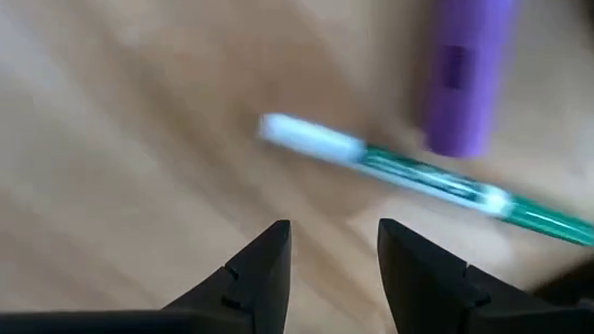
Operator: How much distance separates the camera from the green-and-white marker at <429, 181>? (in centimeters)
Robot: From the lens, the green-and-white marker at <429, 181> is about 12.4 cm away.
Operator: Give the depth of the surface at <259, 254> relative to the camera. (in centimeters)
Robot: The surface at <259, 254> sits 8.0 cm from the camera.
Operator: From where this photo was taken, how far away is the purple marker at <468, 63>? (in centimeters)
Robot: Along the camera's viewing axis, the purple marker at <468, 63> is 9.8 cm out.
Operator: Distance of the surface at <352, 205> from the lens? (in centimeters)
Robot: The z-distance from the camera to the surface at <352, 205> is 13.6 cm.
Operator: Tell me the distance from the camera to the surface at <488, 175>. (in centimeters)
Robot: The surface at <488, 175> is at a depth of 13.3 cm.
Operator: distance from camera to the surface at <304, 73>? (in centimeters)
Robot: Relative to the camera, the surface at <304, 73> sits at a depth of 11.1 cm.
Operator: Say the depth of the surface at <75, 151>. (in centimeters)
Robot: As far as I can tell, the surface at <75, 151> is 11.7 cm from the camera.
